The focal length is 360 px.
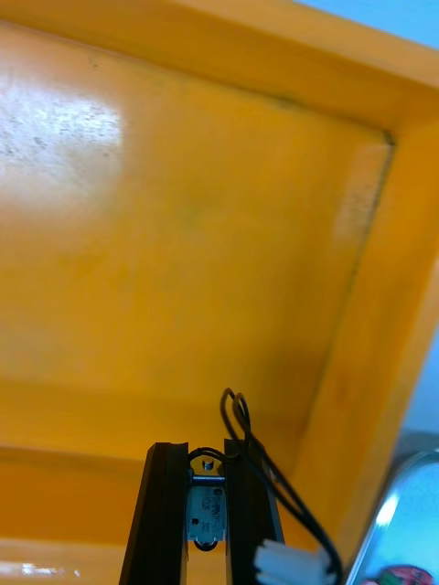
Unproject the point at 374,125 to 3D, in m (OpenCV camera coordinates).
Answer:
(0.106, -0.102, 0.231)

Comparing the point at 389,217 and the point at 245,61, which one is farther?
the point at 389,217

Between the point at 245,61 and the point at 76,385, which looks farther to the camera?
the point at 76,385

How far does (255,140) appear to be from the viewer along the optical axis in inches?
8.93

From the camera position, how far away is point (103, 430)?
25.9 centimetres

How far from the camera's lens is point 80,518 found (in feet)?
0.72

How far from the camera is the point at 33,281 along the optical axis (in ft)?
0.76

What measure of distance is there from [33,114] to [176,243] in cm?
11.3

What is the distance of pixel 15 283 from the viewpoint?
0.751 ft

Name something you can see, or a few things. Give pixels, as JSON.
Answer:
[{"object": "black cable", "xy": [240, 417]}, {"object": "white connector", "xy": [291, 558]}]

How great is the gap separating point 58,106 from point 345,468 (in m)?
0.28

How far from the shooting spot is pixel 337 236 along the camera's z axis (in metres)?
0.25

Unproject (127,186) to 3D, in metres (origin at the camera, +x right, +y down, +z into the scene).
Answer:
(-0.052, -0.060, 0.224)

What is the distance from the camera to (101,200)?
0.22 m

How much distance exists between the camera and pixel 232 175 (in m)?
0.23
